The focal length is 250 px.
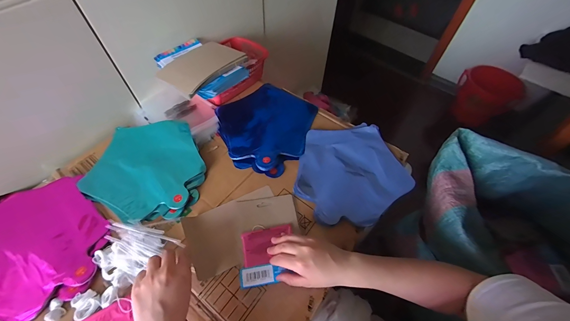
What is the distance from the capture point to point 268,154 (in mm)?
531

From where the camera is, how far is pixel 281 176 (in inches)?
20.77

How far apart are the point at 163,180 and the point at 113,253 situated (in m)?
0.15

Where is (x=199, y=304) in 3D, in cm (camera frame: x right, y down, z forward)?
(-13.6, 22.8, 38.9)

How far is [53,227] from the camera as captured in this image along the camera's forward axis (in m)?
0.44

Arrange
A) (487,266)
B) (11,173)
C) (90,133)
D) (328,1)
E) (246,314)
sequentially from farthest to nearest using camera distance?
(328,1) → (90,133) → (11,173) → (487,266) → (246,314)

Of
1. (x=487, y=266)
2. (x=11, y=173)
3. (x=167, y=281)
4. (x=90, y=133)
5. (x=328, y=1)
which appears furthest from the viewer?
(x=328, y=1)

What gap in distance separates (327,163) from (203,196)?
266 millimetres

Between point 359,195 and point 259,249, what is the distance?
0.23 metres

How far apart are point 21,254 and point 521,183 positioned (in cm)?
97.3

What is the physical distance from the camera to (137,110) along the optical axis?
0.63m

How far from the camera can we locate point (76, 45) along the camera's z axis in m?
0.53

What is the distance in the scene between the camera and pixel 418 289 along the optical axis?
14.43 inches

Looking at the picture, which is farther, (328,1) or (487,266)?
(328,1)

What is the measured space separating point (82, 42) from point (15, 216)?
37.7cm

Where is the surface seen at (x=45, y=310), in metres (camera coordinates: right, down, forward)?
(-0.367, 0.229, 0.377)

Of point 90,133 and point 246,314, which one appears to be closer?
point 246,314

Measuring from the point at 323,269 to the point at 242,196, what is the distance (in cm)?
21.2

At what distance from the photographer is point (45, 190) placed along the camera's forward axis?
496 millimetres

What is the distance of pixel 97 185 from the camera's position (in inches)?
19.67

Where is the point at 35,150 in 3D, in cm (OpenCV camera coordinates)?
(-50.6, -2.0, 50.0)

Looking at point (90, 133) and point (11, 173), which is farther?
point (90, 133)

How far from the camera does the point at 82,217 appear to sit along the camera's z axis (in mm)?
455
